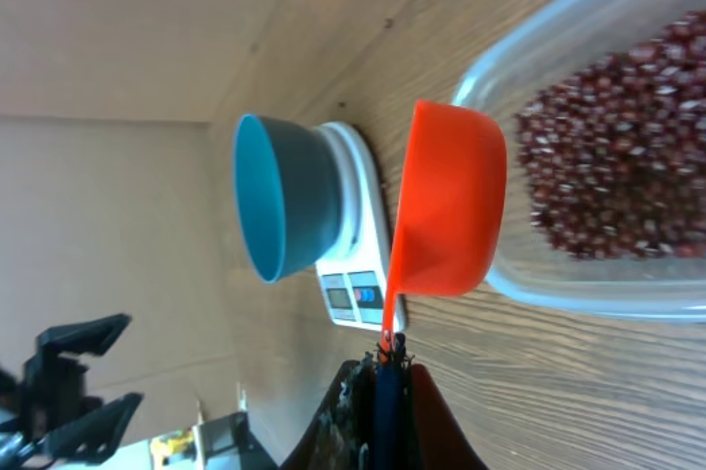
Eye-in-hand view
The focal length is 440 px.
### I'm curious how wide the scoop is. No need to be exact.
0.03 m.

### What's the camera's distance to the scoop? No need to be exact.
0.12 m.

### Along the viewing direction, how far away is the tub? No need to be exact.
0.14 m.

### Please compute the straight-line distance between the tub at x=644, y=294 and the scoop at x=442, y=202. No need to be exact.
0.08 m.

